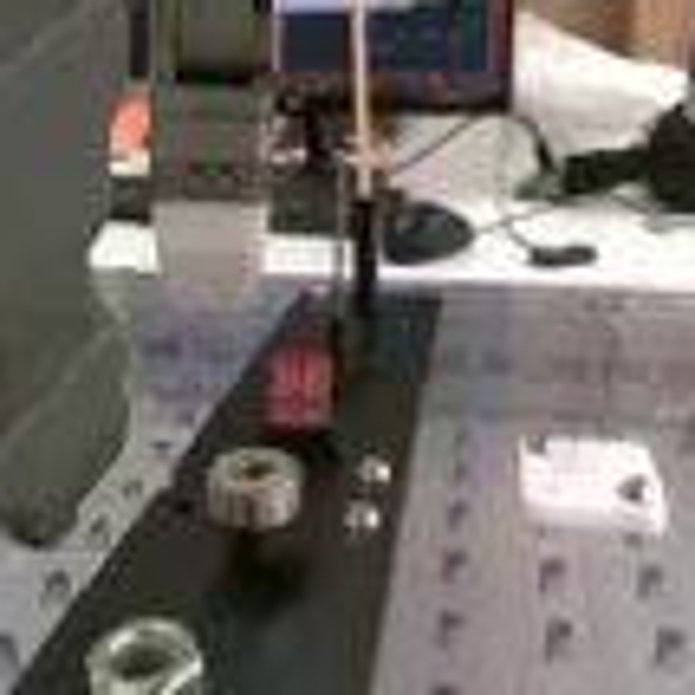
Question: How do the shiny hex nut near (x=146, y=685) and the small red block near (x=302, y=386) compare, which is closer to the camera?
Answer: The shiny hex nut

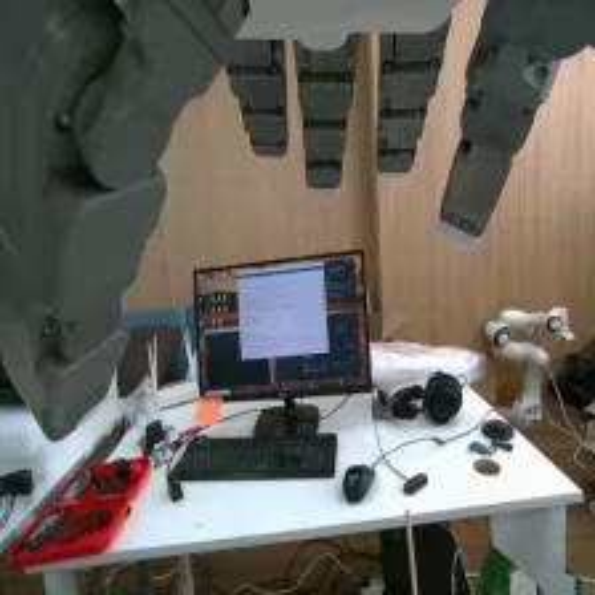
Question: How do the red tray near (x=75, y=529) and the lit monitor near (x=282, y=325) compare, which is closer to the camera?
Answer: The red tray

